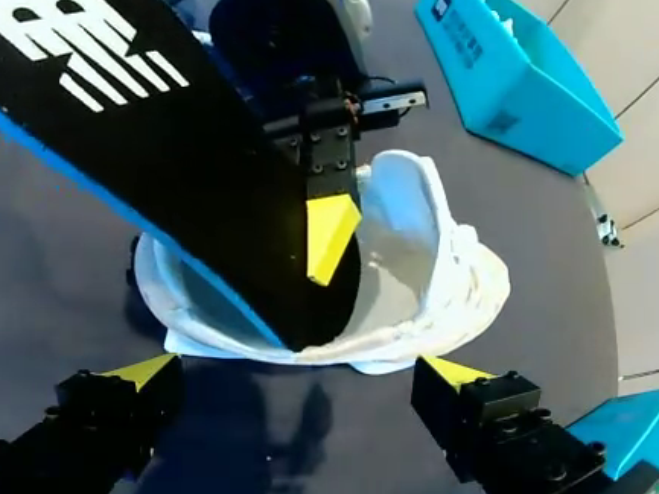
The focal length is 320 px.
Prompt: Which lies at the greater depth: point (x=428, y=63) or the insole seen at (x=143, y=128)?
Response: point (x=428, y=63)

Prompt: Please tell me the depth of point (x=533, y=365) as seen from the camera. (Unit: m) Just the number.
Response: 0.297

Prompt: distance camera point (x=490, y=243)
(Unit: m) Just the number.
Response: 0.331

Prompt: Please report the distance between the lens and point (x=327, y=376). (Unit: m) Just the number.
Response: 0.233

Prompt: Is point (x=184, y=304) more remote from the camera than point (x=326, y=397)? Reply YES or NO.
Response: NO

